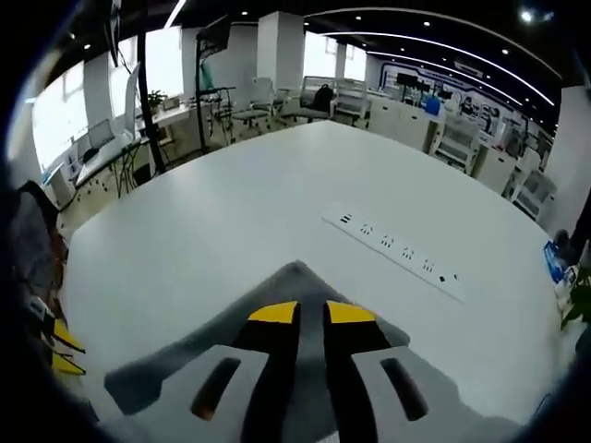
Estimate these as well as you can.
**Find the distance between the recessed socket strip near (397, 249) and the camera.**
about 30.0 cm

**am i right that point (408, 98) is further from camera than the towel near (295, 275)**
yes

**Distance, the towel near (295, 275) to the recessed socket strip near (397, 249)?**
about 17.5 cm

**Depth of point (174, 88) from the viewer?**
about 278.6 cm

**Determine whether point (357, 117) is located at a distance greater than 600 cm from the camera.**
no

